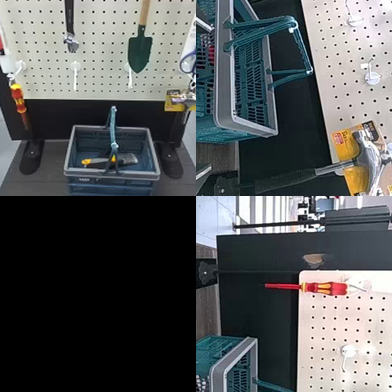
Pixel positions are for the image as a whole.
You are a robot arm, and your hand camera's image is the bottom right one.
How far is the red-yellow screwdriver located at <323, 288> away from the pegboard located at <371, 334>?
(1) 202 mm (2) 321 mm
1
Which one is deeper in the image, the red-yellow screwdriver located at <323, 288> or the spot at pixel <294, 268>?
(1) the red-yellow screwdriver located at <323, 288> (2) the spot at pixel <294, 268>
2
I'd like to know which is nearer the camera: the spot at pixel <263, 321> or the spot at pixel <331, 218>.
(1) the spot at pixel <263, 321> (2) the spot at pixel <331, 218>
1
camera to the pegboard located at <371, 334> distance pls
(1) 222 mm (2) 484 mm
2
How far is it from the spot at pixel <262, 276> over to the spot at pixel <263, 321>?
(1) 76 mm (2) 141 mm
2
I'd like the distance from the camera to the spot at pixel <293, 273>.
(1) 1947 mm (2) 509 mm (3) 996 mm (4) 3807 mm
2
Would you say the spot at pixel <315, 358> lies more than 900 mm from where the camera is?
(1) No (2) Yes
1
